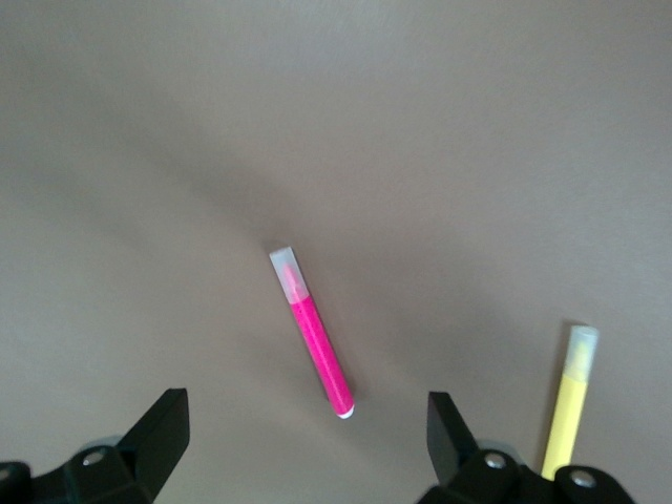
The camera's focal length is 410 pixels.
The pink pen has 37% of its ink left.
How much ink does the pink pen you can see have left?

37% of its ink

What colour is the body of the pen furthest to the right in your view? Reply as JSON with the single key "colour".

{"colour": "yellow"}

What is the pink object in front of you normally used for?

It is normally used for colouring, highlighting or writing.

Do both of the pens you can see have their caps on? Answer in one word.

Yes

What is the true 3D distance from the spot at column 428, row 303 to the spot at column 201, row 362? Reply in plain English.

roughly 170 millimetres

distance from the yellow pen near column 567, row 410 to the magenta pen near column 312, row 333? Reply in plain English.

Just about 181 millimetres.

